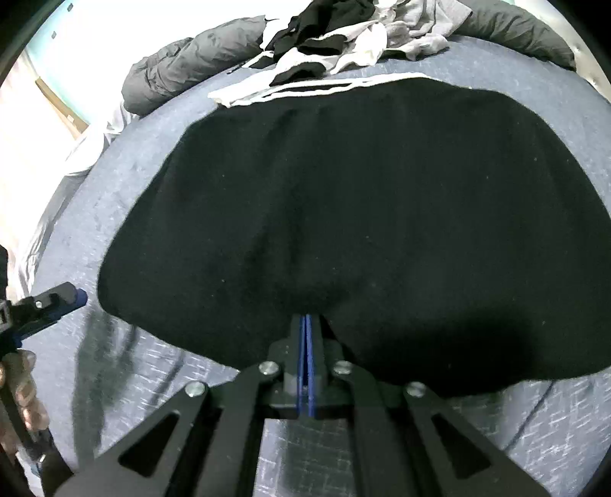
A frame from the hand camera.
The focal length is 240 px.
Question: i need the depth for the black garment at (344, 191)
A. 21.1 cm
B. 14.0 cm
Answer: B

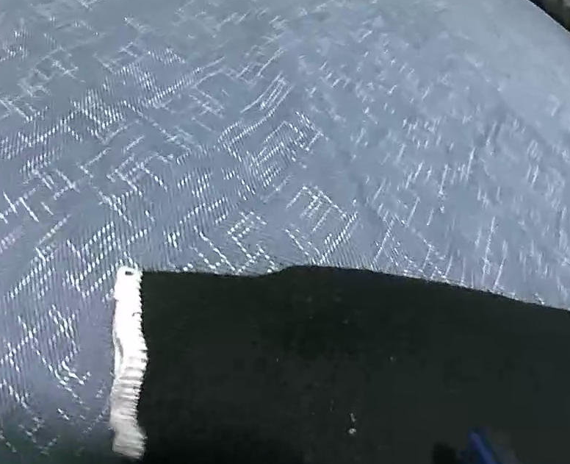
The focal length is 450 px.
Question: i need the depth for the white cuff at (127, 362)
A. 4.9 cm
B. 10.4 cm
C. 22.2 cm
Answer: B

